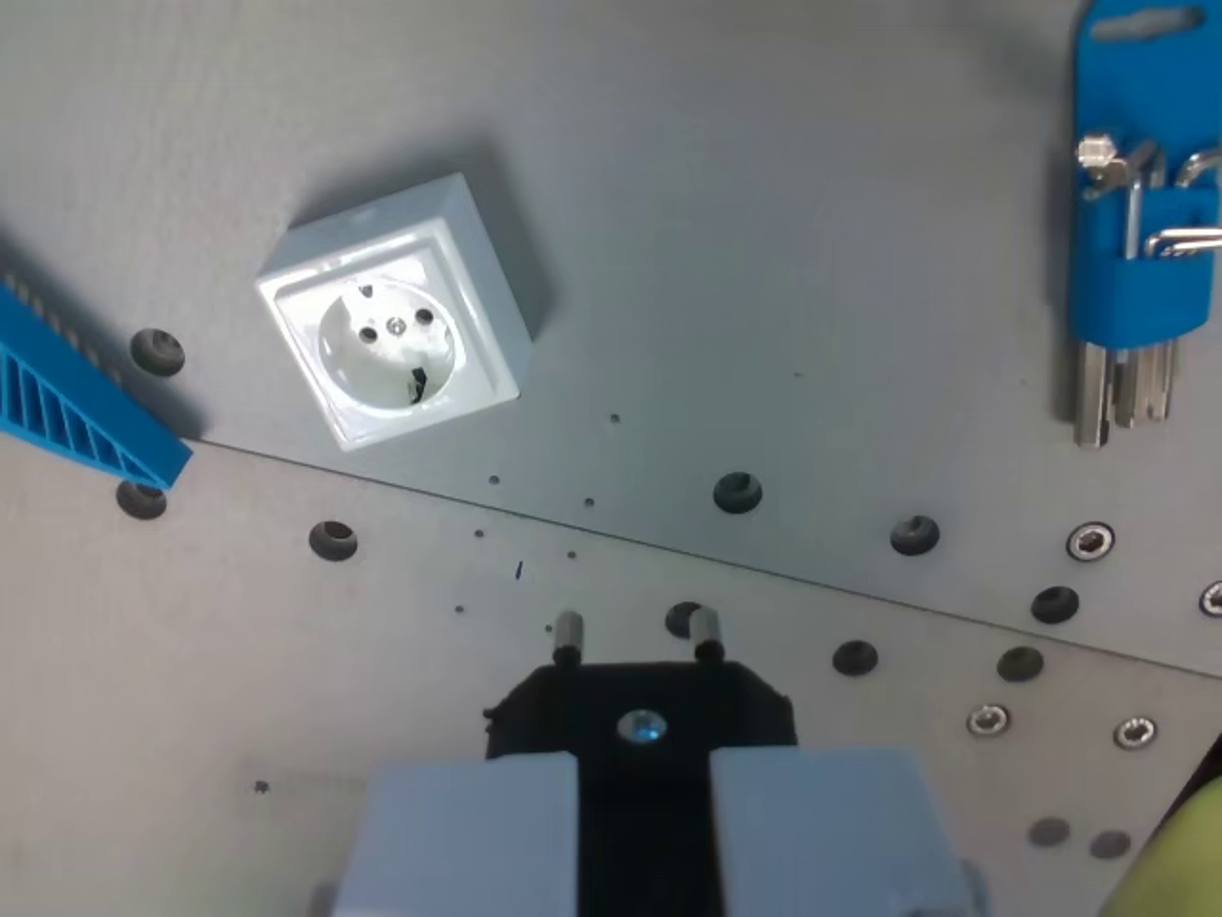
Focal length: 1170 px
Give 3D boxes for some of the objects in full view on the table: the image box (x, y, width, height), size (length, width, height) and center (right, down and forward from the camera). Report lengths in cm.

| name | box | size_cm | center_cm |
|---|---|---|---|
| white power socket | [258, 174, 275, 277] | [6.3, 6.2, 5.1] | [-6.4, -4.8, 36.8] |

